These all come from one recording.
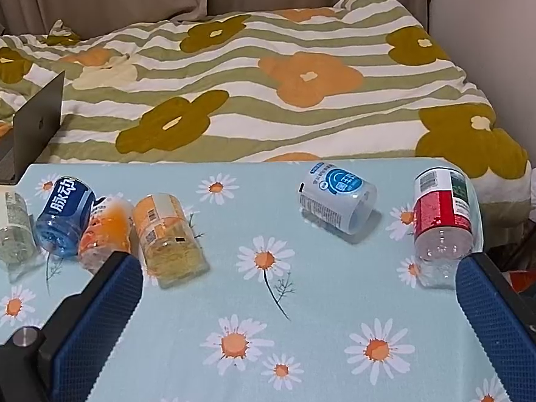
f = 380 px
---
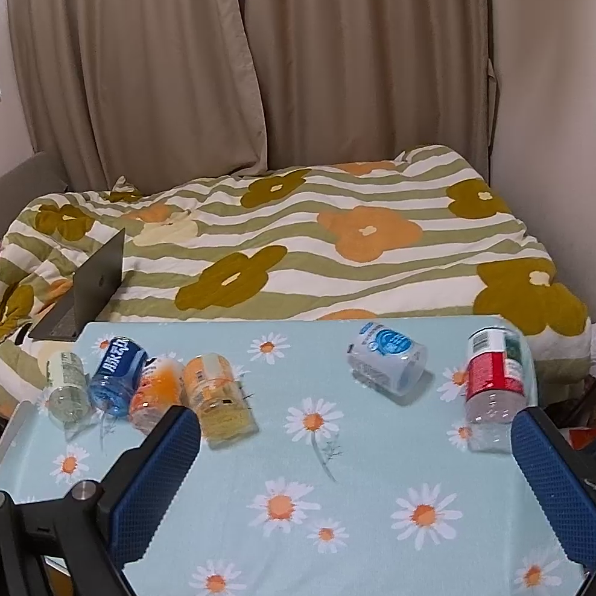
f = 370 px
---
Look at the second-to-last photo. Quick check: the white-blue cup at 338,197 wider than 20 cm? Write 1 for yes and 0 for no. 0
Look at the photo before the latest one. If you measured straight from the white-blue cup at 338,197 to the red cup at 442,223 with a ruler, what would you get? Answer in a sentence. The vector from the white-blue cup at 338,197 to the red cup at 442,223 has a length of 11.2 cm.
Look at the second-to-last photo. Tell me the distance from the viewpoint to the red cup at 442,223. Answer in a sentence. As far as I can tell, the red cup at 442,223 is 35.0 cm from the camera.
